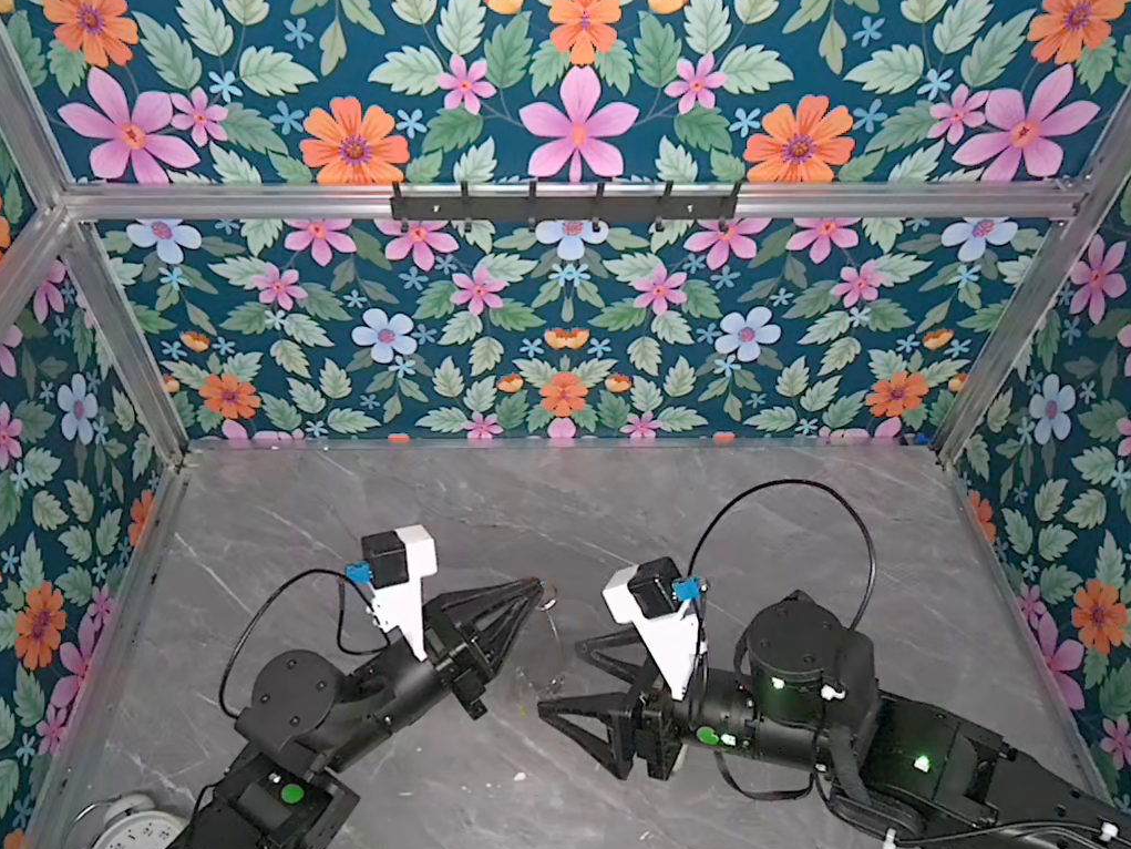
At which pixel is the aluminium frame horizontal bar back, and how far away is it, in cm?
(82, 205), 94.5 cm
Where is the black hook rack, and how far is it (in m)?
(603, 206), 0.940 m
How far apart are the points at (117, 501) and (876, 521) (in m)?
1.064
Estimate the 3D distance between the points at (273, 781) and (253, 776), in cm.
1.5
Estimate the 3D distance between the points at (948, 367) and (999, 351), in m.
0.073
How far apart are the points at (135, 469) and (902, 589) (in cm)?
108.0
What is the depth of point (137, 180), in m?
0.943
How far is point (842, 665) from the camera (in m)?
0.469
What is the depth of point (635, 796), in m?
0.897
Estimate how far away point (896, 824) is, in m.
0.480
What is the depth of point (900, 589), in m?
1.071
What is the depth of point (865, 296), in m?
1.081
